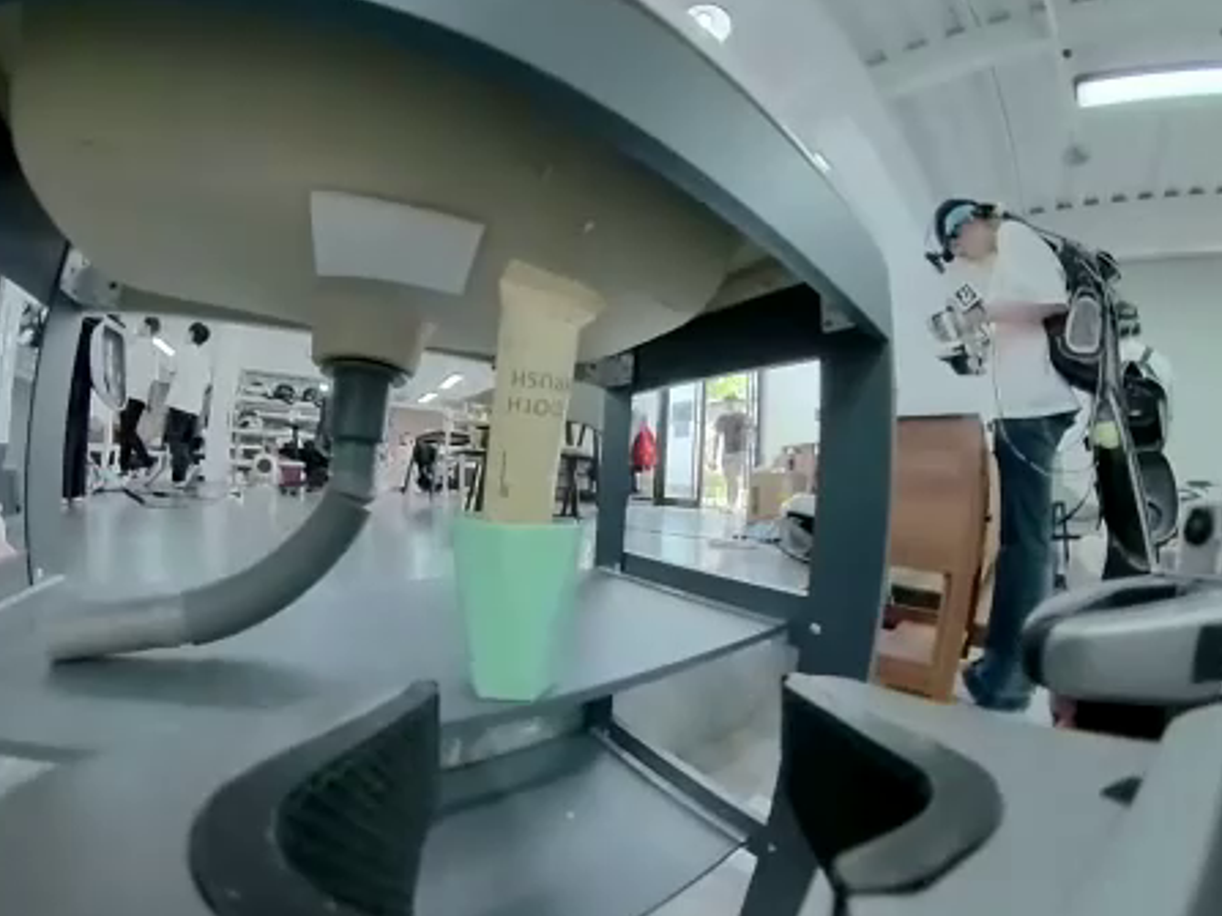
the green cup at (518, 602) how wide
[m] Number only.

0.056

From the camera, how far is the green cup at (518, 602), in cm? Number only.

18.8

